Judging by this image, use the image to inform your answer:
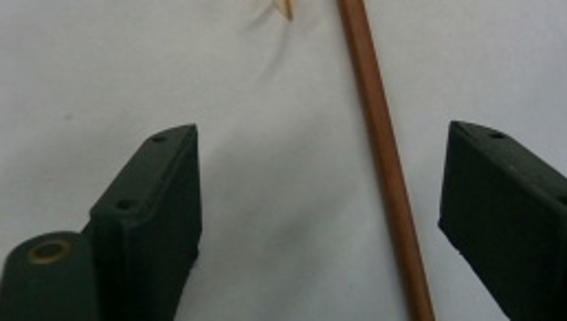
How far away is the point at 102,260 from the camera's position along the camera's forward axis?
0.07 metres

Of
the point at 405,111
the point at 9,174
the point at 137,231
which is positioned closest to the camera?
the point at 137,231

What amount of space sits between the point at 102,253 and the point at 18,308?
13mm

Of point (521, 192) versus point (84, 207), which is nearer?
point (521, 192)

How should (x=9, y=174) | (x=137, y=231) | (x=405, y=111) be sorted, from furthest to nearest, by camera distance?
1. (x=405, y=111)
2. (x=9, y=174)
3. (x=137, y=231)

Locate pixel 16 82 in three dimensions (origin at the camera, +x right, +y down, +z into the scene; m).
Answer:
(-0.066, -0.019, 0.117)

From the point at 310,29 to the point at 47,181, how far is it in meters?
0.08

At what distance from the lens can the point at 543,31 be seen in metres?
0.15

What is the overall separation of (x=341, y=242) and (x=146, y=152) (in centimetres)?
6.5

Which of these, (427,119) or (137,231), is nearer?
(137,231)

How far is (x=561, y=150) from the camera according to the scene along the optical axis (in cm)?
14.5

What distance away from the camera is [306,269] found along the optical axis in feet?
0.42

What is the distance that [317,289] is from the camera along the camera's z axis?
0.13 meters

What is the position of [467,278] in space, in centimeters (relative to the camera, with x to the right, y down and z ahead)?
(5.2, 3.3, 13.7)

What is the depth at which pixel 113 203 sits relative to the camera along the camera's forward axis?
69 millimetres

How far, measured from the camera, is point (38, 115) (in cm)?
11.7

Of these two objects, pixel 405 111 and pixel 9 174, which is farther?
pixel 405 111

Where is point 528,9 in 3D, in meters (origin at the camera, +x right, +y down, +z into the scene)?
(0.077, -0.047, 0.145)

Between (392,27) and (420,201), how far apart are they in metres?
0.05

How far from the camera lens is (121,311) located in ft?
0.23

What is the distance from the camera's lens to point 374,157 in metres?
0.13
